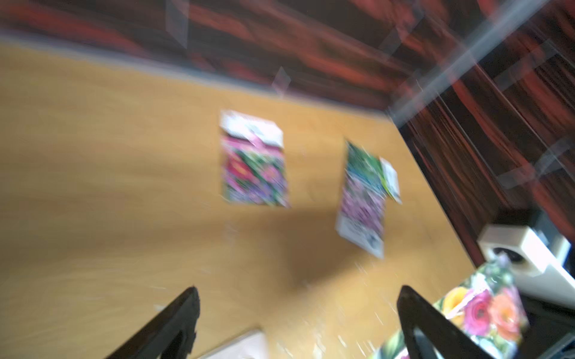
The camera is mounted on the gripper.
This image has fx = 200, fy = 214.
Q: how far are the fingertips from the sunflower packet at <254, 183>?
271mm

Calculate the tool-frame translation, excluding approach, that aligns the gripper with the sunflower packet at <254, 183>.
69mm to the left / 74mm down

